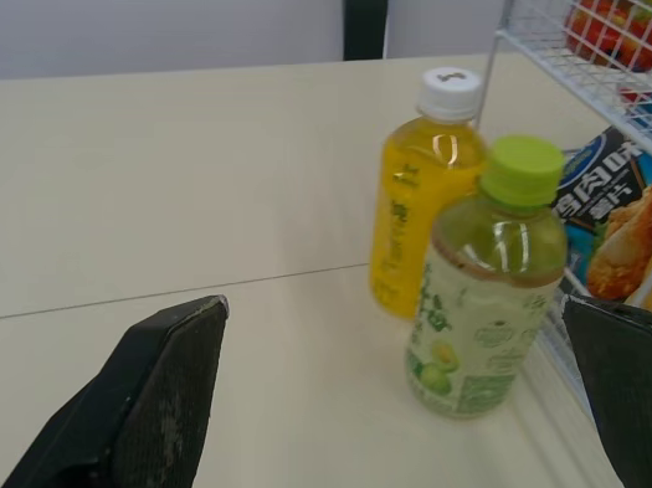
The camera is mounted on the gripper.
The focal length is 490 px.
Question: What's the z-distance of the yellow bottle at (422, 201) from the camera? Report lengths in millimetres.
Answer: 262 mm.

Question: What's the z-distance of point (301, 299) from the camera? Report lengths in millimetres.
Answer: 339 mm.

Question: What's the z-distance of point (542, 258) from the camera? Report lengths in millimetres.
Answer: 199 mm.

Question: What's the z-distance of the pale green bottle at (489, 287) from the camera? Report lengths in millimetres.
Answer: 204 mm.

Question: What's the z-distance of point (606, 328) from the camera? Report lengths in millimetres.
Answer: 83 mm.

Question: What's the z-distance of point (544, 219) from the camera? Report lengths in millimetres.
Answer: 200 mm.

